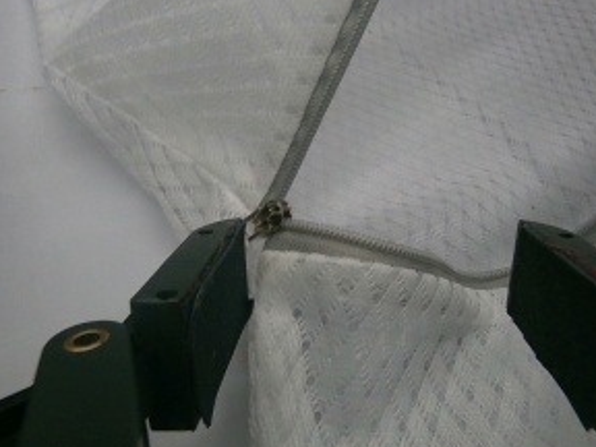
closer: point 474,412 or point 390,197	Point 474,412.
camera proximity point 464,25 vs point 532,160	Point 532,160.
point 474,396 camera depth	9.6 centimeters.
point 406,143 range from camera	15.6 centimeters.
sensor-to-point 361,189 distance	14.4 centimeters.
